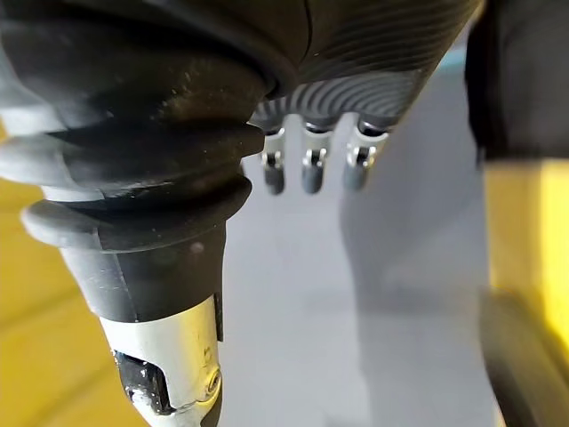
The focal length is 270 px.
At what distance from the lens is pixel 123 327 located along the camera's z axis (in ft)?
0.220

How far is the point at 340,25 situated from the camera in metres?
0.062

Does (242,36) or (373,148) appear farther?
(373,148)

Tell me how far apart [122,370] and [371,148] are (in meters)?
0.143

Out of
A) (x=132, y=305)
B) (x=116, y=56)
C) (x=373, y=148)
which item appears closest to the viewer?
(x=116, y=56)

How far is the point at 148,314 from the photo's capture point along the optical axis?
6.6 cm

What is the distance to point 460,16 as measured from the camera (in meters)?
0.065

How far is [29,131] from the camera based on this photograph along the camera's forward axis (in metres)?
0.045

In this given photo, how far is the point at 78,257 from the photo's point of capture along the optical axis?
0.184 ft

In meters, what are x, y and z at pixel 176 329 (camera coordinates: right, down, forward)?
(-0.027, 0.028, 0.071)

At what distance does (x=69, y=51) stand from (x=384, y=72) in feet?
0.250

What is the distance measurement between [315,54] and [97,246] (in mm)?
67

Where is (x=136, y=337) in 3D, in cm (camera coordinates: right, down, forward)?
(-3.7, 2.9, 6.9)

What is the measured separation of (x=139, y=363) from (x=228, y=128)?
68 mm

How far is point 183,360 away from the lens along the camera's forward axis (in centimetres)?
7.8

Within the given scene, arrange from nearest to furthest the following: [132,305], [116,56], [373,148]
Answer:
[116,56] → [132,305] → [373,148]

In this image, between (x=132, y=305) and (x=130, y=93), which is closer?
(x=130, y=93)

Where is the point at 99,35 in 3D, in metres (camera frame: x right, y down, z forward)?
(-0.026, -0.027, 0.038)

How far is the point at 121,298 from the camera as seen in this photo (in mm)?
62

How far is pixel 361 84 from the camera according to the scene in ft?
0.270

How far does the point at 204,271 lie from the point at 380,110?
3.11 inches
